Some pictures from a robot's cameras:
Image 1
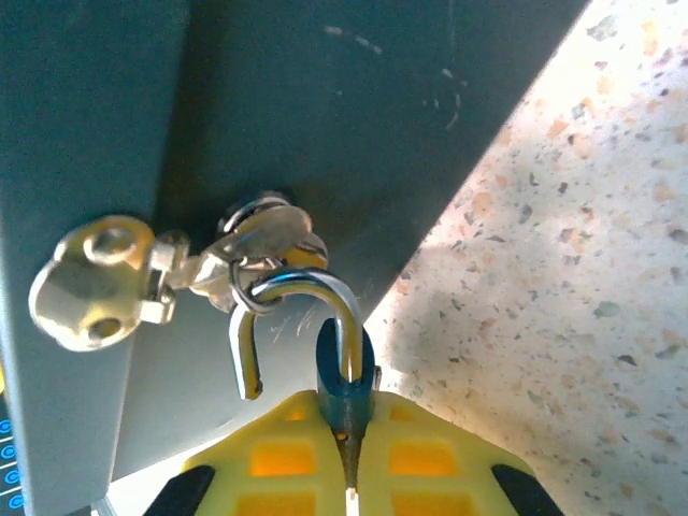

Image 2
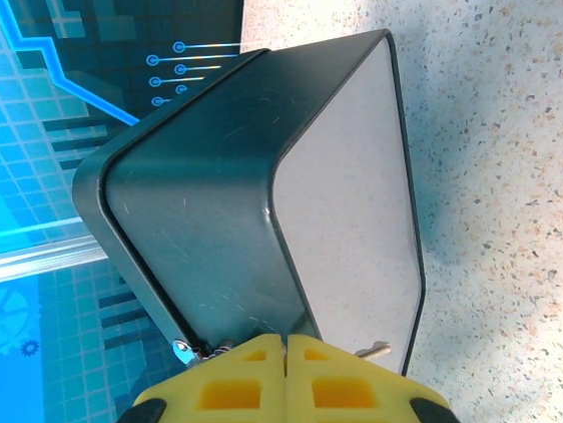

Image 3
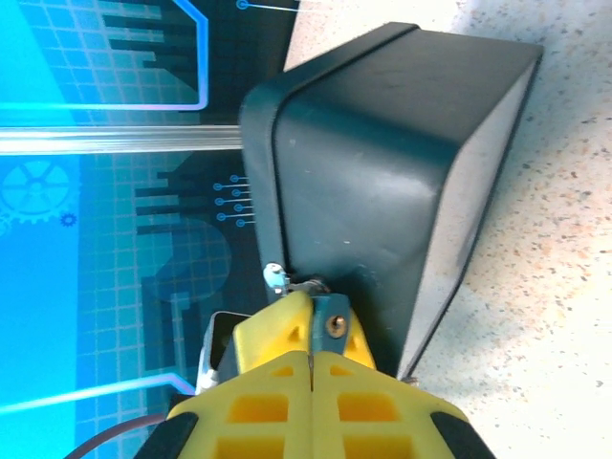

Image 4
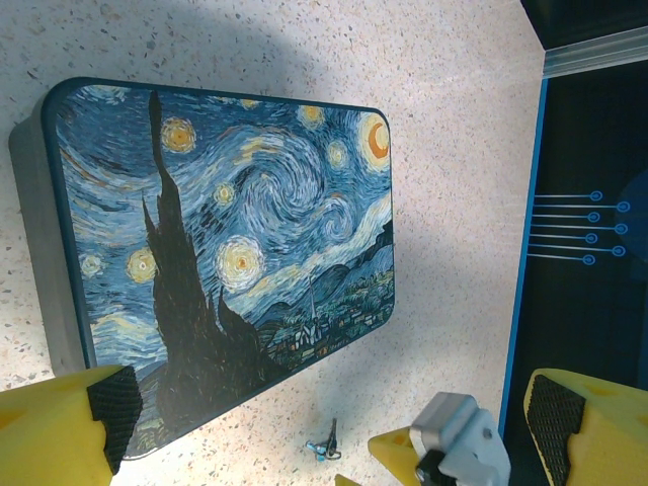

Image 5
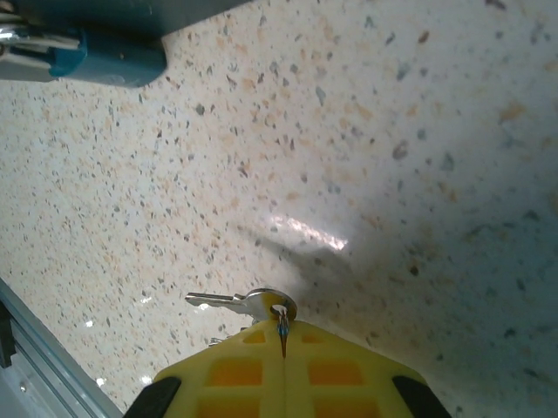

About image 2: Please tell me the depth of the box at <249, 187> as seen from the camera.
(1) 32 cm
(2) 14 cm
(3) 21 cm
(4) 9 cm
(4) 9 cm
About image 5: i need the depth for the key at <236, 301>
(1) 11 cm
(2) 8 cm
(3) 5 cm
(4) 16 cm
(1) 11 cm
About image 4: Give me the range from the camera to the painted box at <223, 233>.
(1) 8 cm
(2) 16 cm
(2) 16 cm
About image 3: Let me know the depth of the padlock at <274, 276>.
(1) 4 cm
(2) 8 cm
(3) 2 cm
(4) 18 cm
(4) 18 cm
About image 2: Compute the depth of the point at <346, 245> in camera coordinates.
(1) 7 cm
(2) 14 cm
(2) 14 cm
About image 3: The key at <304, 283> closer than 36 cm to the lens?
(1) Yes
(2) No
(1) Yes
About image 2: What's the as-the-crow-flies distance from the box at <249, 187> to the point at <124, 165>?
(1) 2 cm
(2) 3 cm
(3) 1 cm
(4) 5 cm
(4) 5 cm
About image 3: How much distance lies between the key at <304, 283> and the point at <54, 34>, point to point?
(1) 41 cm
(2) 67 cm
(2) 67 cm
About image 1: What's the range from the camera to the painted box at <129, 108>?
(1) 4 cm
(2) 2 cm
(1) 4 cm
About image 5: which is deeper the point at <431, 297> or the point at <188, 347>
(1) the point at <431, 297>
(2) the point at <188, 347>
(2) the point at <188, 347>
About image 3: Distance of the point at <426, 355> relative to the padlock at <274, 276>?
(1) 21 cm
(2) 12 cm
(1) 21 cm
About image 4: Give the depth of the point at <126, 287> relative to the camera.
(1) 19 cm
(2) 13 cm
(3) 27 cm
(2) 13 cm
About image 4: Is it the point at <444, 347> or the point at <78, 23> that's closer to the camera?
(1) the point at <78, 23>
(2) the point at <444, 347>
(1) the point at <78, 23>
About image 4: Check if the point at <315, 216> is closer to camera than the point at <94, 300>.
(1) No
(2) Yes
(1) No
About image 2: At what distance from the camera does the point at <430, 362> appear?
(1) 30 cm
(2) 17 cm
(1) 30 cm
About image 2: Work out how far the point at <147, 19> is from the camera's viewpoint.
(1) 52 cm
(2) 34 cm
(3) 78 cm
(1) 52 cm
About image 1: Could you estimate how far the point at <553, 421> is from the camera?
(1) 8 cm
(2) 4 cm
(1) 8 cm
